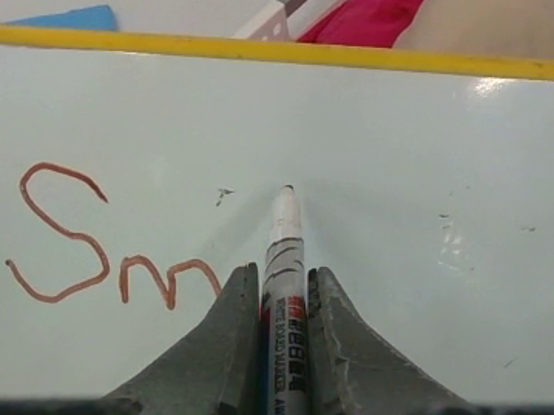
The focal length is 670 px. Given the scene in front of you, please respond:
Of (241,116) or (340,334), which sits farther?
(241,116)

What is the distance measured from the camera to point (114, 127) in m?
0.22

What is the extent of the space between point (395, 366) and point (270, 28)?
0.41 metres

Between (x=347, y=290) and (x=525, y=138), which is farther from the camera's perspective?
(x=347, y=290)

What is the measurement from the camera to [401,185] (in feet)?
0.70

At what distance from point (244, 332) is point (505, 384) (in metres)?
0.16

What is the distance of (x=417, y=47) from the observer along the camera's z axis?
0.41m

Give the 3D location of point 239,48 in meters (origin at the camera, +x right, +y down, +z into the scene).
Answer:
(-0.011, -0.050, 0.211)

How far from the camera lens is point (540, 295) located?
0.712 ft

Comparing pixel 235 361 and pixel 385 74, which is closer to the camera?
pixel 235 361

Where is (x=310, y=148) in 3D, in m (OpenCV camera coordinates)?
(0.011, -0.019, 0.216)

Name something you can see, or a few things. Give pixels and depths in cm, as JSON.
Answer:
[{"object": "grey marker", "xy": [281, 341], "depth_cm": 11.6}]

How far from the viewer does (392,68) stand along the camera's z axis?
0.20 meters

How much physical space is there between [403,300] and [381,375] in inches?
5.65

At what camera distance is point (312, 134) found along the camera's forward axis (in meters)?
0.21

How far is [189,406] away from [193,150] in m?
0.15

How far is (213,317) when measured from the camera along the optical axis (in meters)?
0.11

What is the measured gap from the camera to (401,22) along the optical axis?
1.529ft
